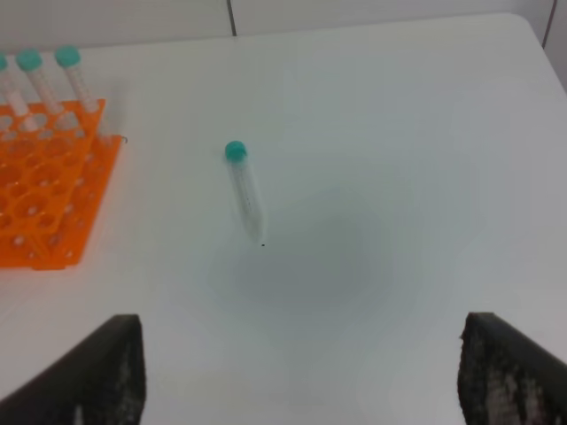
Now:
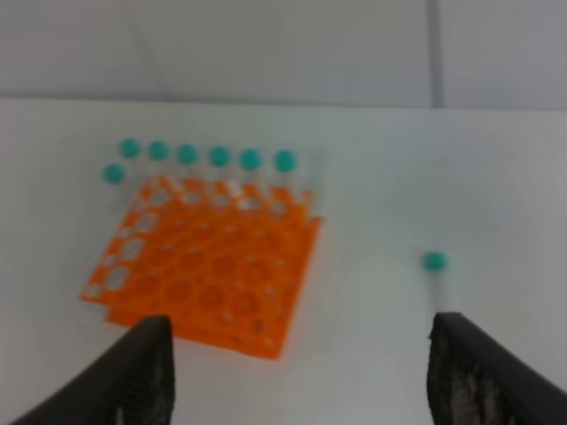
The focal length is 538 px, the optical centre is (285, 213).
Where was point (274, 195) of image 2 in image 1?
[65, 107]
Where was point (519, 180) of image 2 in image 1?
[308, 82]
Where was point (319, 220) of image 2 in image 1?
[118, 138]
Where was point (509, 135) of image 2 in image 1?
[296, 51]
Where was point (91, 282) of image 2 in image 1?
out of view
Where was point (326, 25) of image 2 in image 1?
out of view
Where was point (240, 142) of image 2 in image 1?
[30, 83]
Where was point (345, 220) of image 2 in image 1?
[149, 134]
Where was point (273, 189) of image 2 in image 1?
[62, 101]
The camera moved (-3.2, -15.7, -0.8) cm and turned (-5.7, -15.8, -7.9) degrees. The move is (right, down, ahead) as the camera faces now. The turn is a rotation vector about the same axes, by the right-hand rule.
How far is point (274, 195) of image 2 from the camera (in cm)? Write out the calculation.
Same point in image 1: (65, 107)
Lens distortion: small
With the camera's turn undone = (65, 107) rotated by (5.7, 15.8, 7.9) degrees = (240, 41)
Shift in y = 41 - 195 = -154 px
Pixels from centre = 41 - 213 = -172 px
Depth = (focal length * move down - pixels from centre * move ahead) / shift = (538 * (-15.7) - (-172) * (-0.8)) / (-154) = (-8446.6 - 137.6) / (-154) = -8584.2 / (-154) = 55.7 cm
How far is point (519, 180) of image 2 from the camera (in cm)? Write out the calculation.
Same point in image 1: (308, 82)
Lens distortion: small
With the camera's turn undone = (308, 82) rotated by (5.7, 15.8, 7.9) degrees = (489, 30)
Shift in y = 30 - 180 = -150 px
Pixels from centre = 30 - 213 = -183 px
Depth = (focal length * move down - pixels from centre * move ahead) / shift = (538 * (-15.7) - (-183) * (-0.8)) / (-150) = (-8446.6 - 146.4) / (-150) = -8593 / (-150) = 57.3 cm
